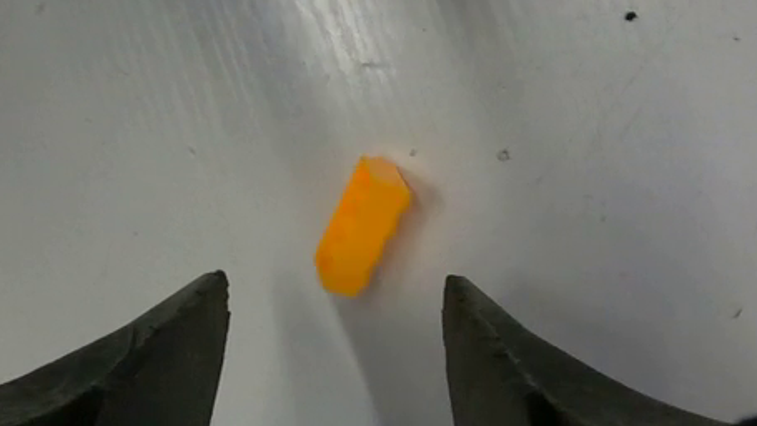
The maximum extent of the orange lego is roughly 3.6 centimeters.
The picture puts the orange lego at a depth of 16.1 centimeters.
